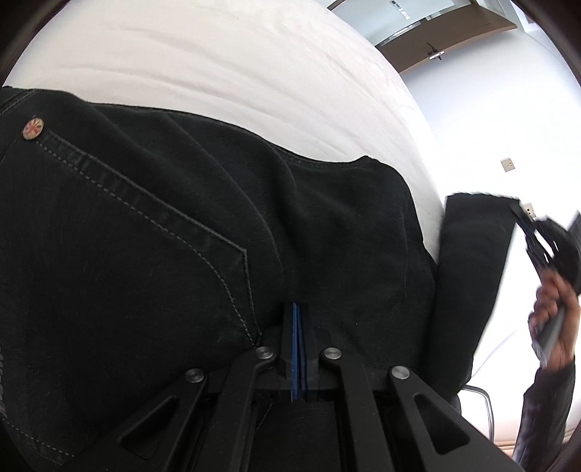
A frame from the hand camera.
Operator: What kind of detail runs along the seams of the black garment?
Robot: Lines of visible stitching run along the seams.
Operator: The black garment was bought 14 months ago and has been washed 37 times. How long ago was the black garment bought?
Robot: 14 months ago
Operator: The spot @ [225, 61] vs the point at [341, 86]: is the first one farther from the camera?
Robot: nope
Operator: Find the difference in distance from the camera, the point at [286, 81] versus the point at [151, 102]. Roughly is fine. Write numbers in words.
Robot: five inches
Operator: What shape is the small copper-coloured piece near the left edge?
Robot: Round, like a small disc
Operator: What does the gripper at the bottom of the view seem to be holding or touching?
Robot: It seems to be touching or gripping dark fabric.
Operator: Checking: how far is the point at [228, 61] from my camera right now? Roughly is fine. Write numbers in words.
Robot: eight inches
